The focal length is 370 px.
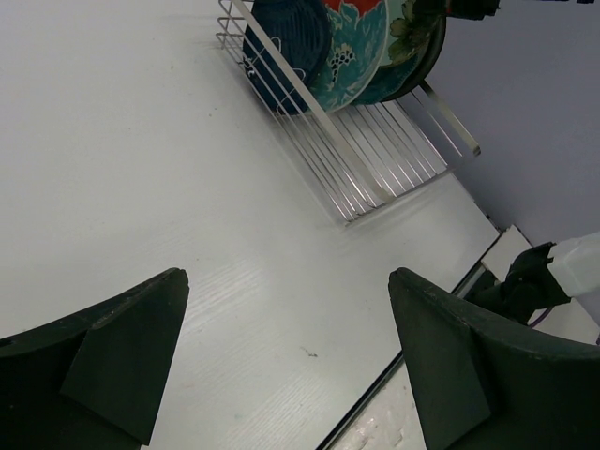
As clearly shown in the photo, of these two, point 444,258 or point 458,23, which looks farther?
point 458,23

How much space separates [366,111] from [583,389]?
72.3 cm

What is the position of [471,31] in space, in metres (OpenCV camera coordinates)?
(0.328, -0.387, 0.707)

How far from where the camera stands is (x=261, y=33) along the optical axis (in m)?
0.484

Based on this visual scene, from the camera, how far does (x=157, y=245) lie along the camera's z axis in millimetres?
382

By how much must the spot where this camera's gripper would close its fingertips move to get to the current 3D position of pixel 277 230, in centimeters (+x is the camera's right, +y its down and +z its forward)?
(-2.7, -1.6, 32.0)

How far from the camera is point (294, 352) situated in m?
0.400

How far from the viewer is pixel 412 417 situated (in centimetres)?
43.2

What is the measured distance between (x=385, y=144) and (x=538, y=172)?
314 millimetres

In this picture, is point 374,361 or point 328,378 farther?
point 374,361

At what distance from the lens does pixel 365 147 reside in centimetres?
65.7

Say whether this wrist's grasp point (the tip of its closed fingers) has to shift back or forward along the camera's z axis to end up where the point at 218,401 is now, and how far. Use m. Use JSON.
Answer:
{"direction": "forward", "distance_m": 0.190}

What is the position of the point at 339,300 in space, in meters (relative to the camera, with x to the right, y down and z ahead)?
(0.047, 0.089, 0.464)

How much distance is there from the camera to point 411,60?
0.566m

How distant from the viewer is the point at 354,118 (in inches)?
27.02

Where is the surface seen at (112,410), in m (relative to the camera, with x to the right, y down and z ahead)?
(-0.047, 0.045, 0.090)

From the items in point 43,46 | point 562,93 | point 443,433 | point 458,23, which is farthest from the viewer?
point 458,23

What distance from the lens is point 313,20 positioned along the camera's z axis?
0.477 m

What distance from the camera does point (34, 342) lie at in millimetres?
72

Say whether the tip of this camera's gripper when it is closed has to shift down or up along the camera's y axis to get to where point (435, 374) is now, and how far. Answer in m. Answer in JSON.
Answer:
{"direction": "down", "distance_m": 0.023}

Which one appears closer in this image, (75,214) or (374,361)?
(75,214)

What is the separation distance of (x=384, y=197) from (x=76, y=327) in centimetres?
41.8

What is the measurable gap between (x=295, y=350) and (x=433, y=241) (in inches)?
13.21

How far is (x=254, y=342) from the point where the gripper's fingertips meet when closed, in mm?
259

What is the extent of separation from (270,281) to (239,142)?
0.207 metres

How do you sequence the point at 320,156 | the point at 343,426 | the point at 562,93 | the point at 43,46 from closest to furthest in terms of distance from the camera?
the point at 343,426
the point at 43,46
the point at 320,156
the point at 562,93

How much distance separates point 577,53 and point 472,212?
313mm
